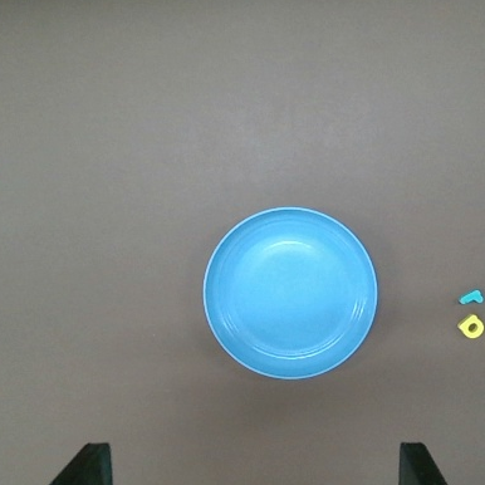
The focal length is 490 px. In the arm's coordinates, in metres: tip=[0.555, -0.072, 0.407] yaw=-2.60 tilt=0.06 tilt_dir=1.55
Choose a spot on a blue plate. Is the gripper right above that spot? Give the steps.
Blue plate: pixel (290, 277)
Going straight down, the gripper lands at: (290, 274)
Gap right in the image ≈ 0.001 m
Gap up in the image ≈ -0.003 m
Image right, in the arm's axes = (cos(yaw), sin(yaw)) = (cos(-2.60), sin(-2.60)) = (-0.857, -0.516)
Image up, in the arm's axes = (-sin(yaw), cos(yaw)) = (0.516, -0.857)
Move = gap right × image right + gap up × image up = 0.001 × (-0.857, -0.516) + (-0.003) × (0.516, -0.857) = (-0.002, 0.002) m
Goal = tip + move = (0.555, -0.072) + (-0.002, 0.002) = (0.553, -0.070) m
Length of the move = √((-0.002)² + 0.002²) = 0.003 m
Lined up (within 0.02 m)? 0.003 < 0.02, so yes
